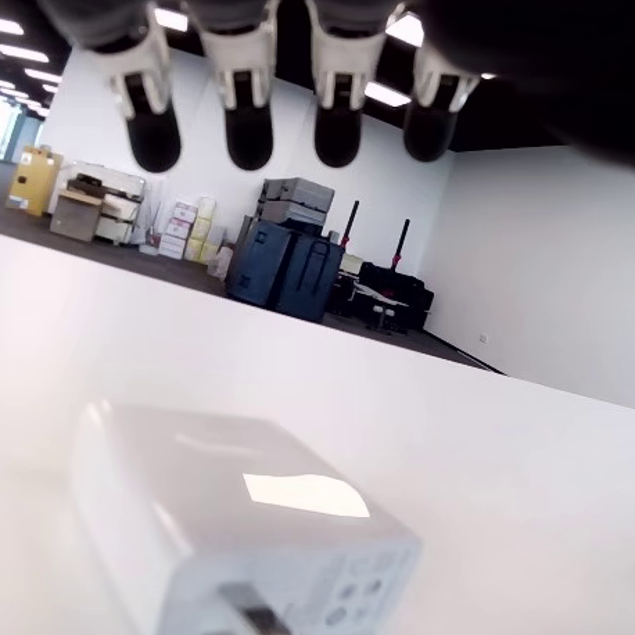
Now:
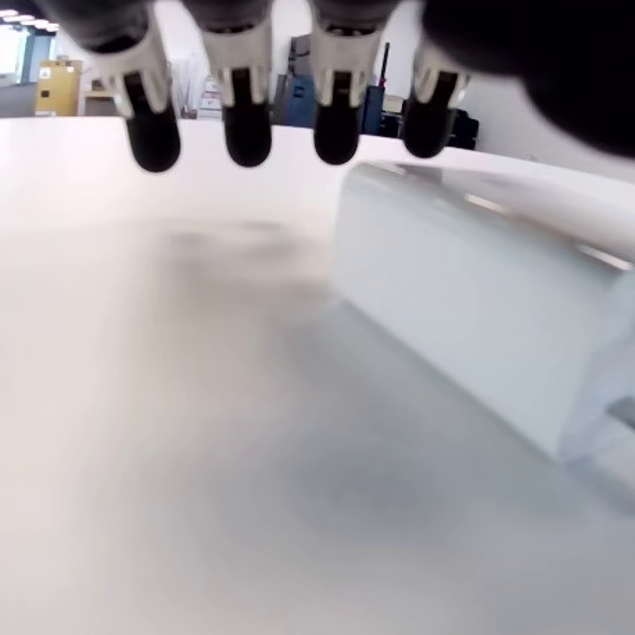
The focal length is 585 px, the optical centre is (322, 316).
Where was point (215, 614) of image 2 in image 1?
out of view
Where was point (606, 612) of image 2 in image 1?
out of view
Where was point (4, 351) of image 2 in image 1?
out of view
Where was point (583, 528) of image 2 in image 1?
out of view
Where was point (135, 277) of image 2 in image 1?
out of view
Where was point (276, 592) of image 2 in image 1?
out of view
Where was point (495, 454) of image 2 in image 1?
out of view
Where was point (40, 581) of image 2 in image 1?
out of view
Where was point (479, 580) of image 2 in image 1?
out of view
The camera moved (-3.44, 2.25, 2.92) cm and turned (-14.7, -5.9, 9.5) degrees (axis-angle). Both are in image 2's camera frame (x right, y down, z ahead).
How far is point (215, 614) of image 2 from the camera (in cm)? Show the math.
Match in image 1: out of view, so can't triangulate
Estimated depth: about 4.5 cm
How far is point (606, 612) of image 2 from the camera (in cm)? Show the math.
Match in image 1: out of view, so can't triangulate
Estimated depth: about 4.8 cm
